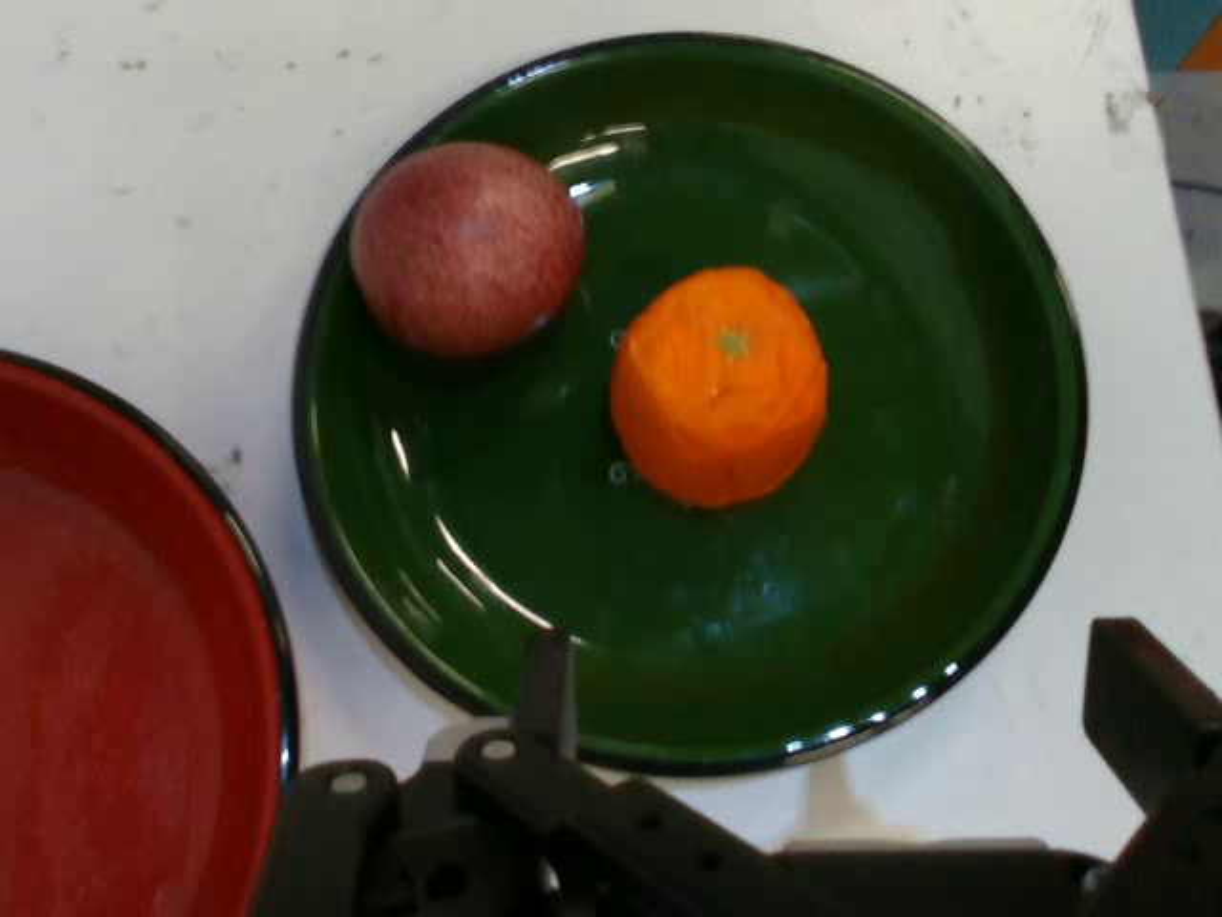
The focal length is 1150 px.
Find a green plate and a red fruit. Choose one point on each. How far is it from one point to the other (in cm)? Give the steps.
Green plate: at (919, 228), depth ≈ 37.3 cm
Red fruit: at (466, 247), depth ≈ 31.7 cm
Offset across the image ≈ 13.9 cm
Depth offset = 37.3 − 31.7 = 5.6 cm
Total distance = √(offset across the image² + depth offset²) = √(13.9² + 5.6²) = 15.0 cm
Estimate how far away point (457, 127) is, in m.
0.365
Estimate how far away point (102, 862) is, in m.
0.322
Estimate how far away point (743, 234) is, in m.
0.381
